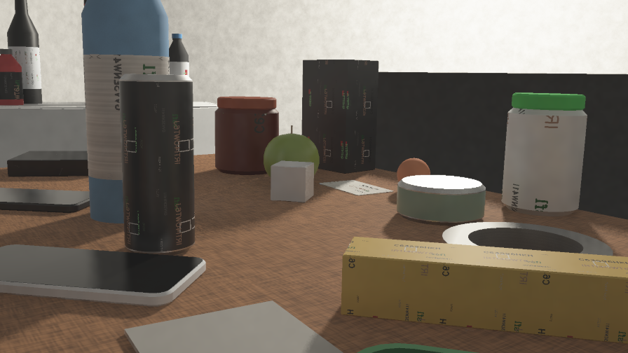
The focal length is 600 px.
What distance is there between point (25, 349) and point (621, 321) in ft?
0.99

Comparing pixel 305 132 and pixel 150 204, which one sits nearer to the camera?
pixel 150 204

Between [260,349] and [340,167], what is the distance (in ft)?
1.85

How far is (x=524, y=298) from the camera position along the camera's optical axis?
12.53 inches

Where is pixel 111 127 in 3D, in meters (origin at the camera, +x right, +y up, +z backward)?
(-0.179, 0.043, -0.526)

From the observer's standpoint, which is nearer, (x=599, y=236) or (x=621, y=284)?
(x=621, y=284)

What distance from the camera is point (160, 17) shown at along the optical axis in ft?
1.75

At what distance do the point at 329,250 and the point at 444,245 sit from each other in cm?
13.0

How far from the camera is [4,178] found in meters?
0.75

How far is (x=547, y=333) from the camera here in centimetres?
31.9

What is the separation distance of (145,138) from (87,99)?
0.14 m

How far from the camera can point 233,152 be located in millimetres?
804

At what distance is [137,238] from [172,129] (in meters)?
0.09

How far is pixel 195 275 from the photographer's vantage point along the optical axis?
0.39 m

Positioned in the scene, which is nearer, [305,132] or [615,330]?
[615,330]

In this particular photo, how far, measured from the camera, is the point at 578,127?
58.5 centimetres

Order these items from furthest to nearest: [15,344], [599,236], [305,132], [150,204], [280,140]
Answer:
1. [305,132]
2. [280,140]
3. [599,236]
4. [150,204]
5. [15,344]

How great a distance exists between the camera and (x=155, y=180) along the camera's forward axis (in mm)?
431

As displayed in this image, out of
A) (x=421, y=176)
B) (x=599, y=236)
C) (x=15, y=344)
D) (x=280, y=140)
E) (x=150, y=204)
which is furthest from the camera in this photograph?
(x=280, y=140)

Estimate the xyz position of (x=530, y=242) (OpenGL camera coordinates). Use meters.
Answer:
(0.164, -0.050, -0.451)

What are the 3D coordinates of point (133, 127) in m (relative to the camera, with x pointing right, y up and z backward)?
(-0.129, 0.035, -0.426)

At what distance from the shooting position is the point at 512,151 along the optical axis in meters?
0.61

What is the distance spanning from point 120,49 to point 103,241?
0.543 feet
